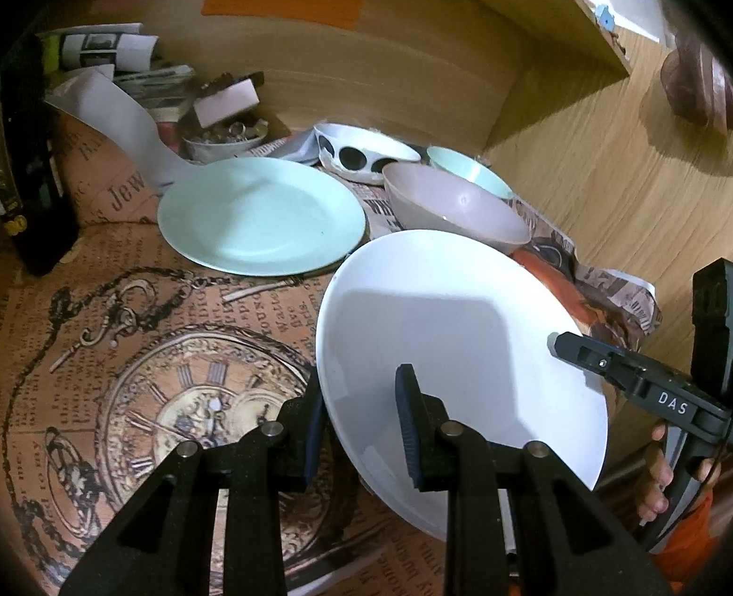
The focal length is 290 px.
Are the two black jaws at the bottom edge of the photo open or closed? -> They are open, with a gap between them.
Estimate how far from the lens the mint plate at (262, 217) is. Reply in plain English. -> In camera coordinates, the mint plate at (262, 217) has a depth of 23.6 centimeters.
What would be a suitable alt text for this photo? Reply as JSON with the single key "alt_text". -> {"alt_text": "Plates and bowls on a table covered with a clock-and-text patterned cloth, with a hand-held black gripper at the right"}
The white plate at (460, 334) is how far from the camera? Reply in plain English. -> The white plate at (460, 334) sits 17.5 centimeters from the camera.
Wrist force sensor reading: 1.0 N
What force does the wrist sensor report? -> The wrist force sensor reports 1.0 N.
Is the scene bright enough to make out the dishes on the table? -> Yes, the scene is lit well enough to see the dishes clearly.
